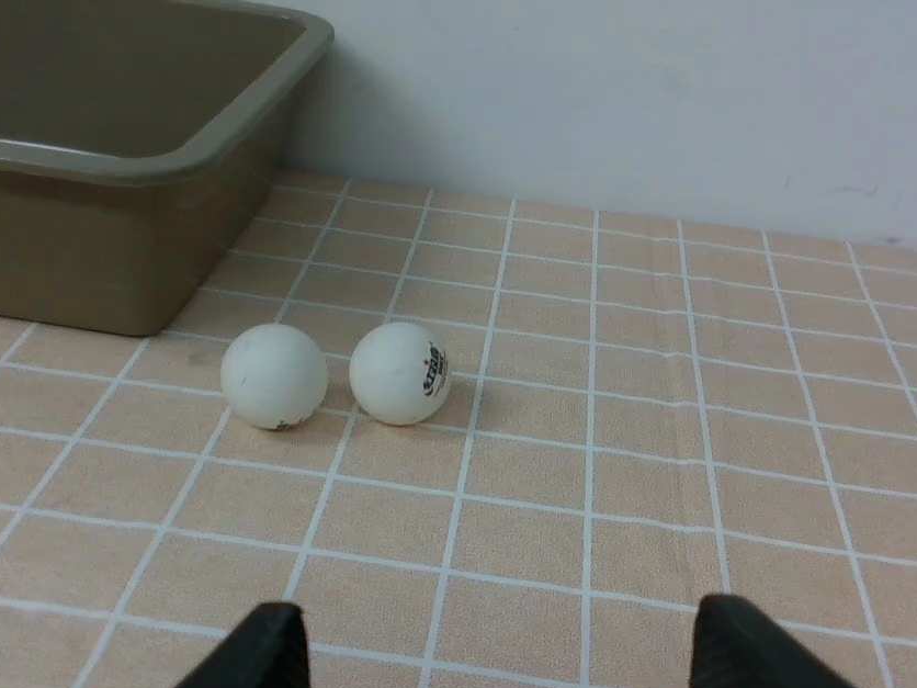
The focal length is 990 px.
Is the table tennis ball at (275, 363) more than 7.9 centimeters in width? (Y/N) N
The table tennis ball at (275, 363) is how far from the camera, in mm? About 365 millimeters
